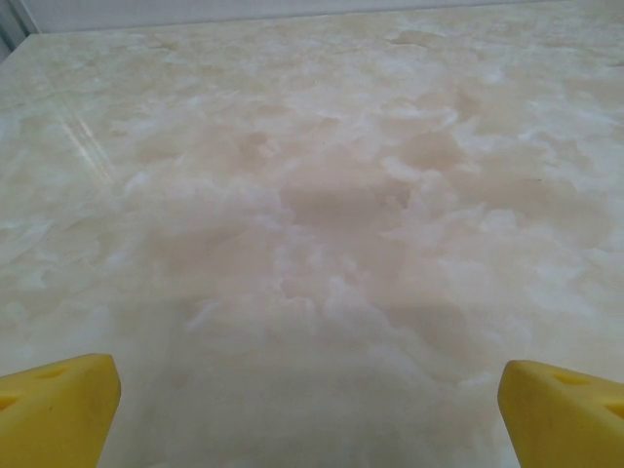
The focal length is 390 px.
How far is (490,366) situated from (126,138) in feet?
0.832

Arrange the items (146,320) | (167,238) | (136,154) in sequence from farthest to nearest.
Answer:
(136,154) > (167,238) > (146,320)

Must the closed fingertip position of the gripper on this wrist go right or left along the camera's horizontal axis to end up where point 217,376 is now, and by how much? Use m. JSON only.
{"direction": "left", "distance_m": 0.036}

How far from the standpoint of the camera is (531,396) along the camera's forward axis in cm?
8.2

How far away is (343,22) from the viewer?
0.346 metres

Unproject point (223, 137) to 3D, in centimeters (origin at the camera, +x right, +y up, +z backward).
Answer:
(-5.4, 6.5, -25.3)

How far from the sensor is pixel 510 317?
0.162 meters

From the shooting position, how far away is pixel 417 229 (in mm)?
195

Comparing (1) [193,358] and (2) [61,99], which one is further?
(2) [61,99]

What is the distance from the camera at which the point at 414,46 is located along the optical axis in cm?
31.1

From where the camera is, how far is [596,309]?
162 mm

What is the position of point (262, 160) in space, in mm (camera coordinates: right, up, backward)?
(-26, 47, -236)

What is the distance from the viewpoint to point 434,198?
0.207 metres

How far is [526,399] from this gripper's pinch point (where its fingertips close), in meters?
0.049

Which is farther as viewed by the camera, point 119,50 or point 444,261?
point 119,50

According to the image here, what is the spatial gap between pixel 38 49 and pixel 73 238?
0.869ft

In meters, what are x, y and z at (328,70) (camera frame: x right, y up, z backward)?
(0.018, 0.129, -0.297)

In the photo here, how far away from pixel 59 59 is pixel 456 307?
386mm

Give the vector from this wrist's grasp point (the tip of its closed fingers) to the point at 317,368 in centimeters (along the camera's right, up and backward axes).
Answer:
(0.4, -1.9, -6.1)

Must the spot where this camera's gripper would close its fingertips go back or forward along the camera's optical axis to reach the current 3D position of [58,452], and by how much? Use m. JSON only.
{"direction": "back", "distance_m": 0.020}

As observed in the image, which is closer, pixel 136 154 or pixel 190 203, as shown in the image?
pixel 190 203

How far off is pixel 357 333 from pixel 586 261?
11.4cm

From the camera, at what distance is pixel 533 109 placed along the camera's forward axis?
250mm

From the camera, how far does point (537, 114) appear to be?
9.67 inches

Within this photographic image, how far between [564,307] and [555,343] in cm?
1.9

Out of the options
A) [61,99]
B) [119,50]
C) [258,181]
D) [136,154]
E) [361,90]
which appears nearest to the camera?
[258,181]

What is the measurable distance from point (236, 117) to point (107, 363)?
209 mm
